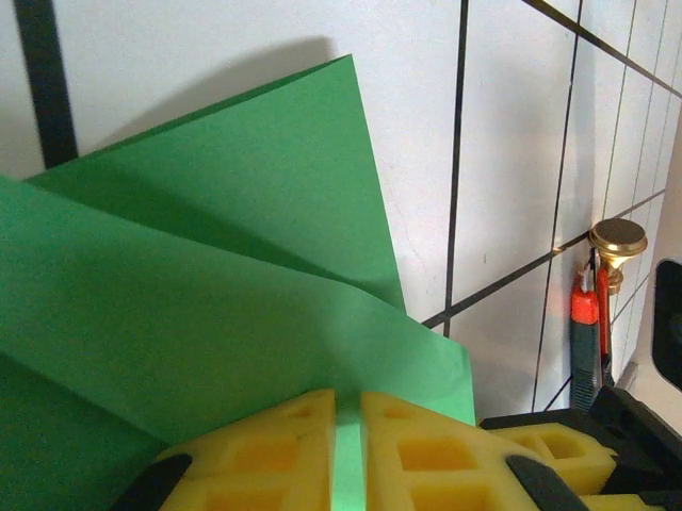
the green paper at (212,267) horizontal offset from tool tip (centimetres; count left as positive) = 2.1
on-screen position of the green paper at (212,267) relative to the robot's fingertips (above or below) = above
